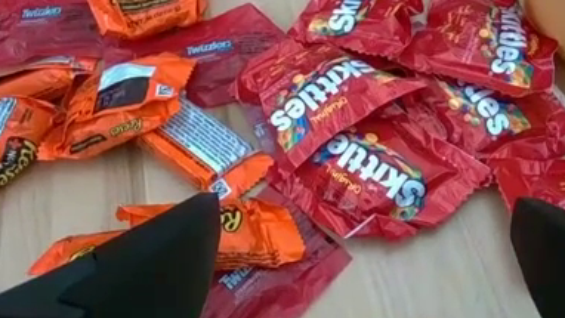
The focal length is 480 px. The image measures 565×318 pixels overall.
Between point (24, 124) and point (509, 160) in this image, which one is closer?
point (509, 160)

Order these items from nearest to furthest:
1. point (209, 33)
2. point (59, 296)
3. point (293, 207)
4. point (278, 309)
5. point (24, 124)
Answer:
point (59, 296)
point (278, 309)
point (293, 207)
point (24, 124)
point (209, 33)

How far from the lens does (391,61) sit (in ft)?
0.763

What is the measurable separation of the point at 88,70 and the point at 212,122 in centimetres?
7.8

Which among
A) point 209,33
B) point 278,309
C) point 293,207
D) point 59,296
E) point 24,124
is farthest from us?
point 209,33

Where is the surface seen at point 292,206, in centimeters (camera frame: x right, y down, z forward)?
(0.5, 2.1, 22.4)

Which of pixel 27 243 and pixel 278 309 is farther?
pixel 27 243

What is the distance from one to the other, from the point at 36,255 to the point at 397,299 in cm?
16.6

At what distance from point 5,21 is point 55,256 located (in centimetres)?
16.5

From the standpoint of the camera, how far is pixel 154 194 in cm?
24.0

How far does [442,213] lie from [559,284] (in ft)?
0.397

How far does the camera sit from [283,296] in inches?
8.08

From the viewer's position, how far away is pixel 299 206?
22.3cm

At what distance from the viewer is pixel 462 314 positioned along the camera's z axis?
0.638 feet

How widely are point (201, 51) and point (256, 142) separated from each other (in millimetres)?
64

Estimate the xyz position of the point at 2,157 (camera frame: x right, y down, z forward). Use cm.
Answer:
(-13.5, -0.1, 24.5)

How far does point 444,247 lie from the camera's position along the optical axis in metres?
0.207

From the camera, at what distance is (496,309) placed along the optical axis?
193 mm

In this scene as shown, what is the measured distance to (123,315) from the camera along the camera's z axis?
68 mm

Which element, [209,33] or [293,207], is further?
[209,33]

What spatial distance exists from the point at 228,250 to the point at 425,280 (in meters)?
0.083

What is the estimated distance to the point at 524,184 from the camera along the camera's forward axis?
0.203 meters

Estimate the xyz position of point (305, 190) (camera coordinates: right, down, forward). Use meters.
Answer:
(0.011, 0.014, 0.222)
